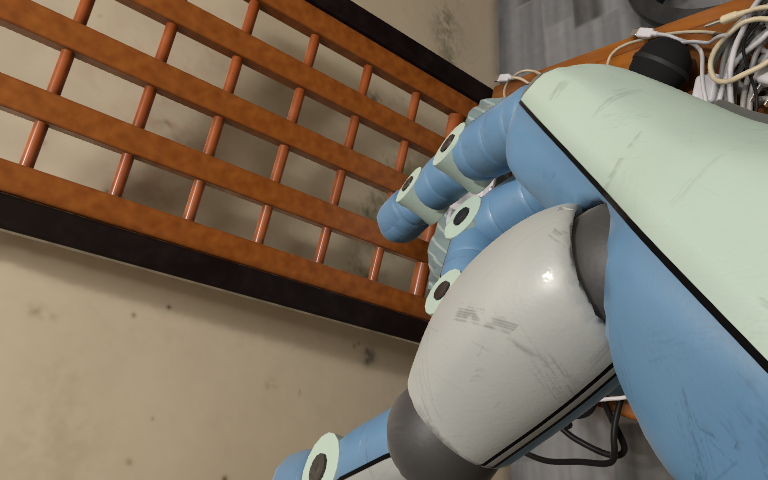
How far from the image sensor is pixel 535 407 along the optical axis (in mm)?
79

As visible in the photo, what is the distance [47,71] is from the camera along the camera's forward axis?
640 millimetres

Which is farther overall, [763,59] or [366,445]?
[763,59]

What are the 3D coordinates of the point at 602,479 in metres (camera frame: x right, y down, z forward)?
(0.346, 0.379, 0.966)

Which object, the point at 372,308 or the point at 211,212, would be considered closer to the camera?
the point at 372,308

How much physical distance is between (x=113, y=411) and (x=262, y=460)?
0.190 meters

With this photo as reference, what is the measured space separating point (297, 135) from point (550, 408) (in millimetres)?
558

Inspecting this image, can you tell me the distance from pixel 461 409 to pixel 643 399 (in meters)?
0.025

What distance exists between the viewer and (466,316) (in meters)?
0.082

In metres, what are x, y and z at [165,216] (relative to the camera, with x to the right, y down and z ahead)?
(-0.192, -0.021, 0.535)

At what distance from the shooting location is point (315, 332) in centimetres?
82.4

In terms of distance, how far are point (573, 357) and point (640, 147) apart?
0.090ft

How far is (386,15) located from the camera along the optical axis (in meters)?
1.121

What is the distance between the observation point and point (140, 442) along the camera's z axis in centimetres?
62.2

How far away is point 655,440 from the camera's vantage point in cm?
6.6

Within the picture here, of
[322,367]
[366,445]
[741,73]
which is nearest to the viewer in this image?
[366,445]

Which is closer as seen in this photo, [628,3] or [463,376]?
[463,376]

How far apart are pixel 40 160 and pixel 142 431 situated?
294 millimetres

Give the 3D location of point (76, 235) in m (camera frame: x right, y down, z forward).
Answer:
(-0.248, -0.004, 0.491)

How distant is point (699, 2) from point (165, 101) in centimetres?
95.0

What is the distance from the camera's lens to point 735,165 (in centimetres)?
6.3

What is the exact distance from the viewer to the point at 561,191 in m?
0.089

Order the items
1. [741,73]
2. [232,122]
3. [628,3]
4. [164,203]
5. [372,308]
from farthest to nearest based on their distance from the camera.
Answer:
[628,3]
[164,203]
[372,308]
[232,122]
[741,73]
